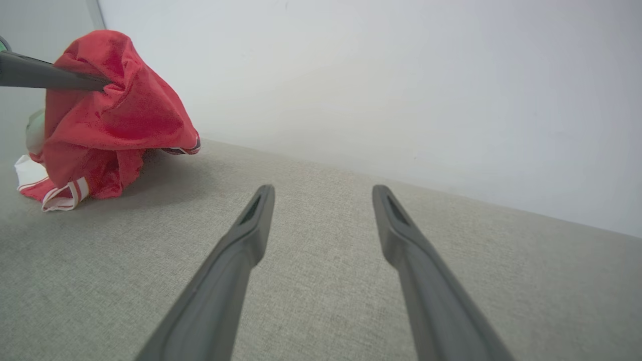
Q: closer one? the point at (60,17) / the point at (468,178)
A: Looks like the point at (468,178).
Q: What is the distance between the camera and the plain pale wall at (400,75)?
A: About 18.8 in.
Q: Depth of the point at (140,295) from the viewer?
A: Close to 7.4 in.
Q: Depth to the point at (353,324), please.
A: Depth: 6.9 in.
